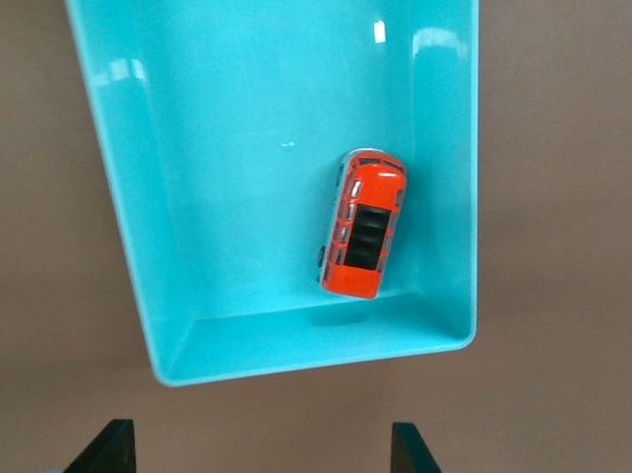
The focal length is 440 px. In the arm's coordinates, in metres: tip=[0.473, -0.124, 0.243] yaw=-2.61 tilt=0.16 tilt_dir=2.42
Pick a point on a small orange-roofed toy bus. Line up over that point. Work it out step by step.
Small orange-roofed toy bus: pixel (372, 177)
Going straight down, the gripper lands at: (267, 267)
Offset right in the picture: about 0.082 m
Offset up in the picture: about 0.083 m
Picture right, in the arm's axes = (cos(yaw), sin(yaw)) = (cos(-2.61), sin(-2.61)) = (-0.862, -0.507)
Picture up, in the arm's axes = (-sin(yaw), cos(yaw)) = (0.507, -0.862)
Move = offset right * picture right + offset up * picture up = 0.082 * (-0.862, -0.507) + 0.083 * (0.507, -0.862) = (-0.029, -0.113) m
New position = tip + move = (0.473, -0.124) + (-0.029, -0.113) = (0.444, -0.237) m
Length of the move = sqrt((-0.029)^2 + (-0.113)^2) = 0.117 m
Lined up before moving (within 0.02 m)? 0.117 >= 0.02, so no
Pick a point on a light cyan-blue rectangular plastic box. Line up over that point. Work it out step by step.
Light cyan-blue rectangular plastic box: pixel (231, 106)
Going straight down, the gripper lands at: (267, 267)
Offset right in the picture: about -0.026 m
Offset up in the picture: about 0.139 m
Picture right, in the arm's axes = (cos(yaw), sin(yaw)) = (cos(-2.61), sin(-2.61)) = (-0.862, -0.507)
Picture up, in the arm's axes = (-sin(yaw), cos(yaw)) = (0.507, -0.862)
Move = offset right * picture right + offset up * picture up = -0.026 * (-0.862, -0.507) + 0.139 * (0.507, -0.862) = (0.093, -0.107) m
New position = tip + move = (0.473, -0.124) + (0.093, -0.107) = (0.566, -0.231) m
Length of the move = sqrt(0.093^2 + (-0.107)^2) = 0.142 m
Lined up before moving (within 0.02 m)? 0.142 >= 0.02, so no
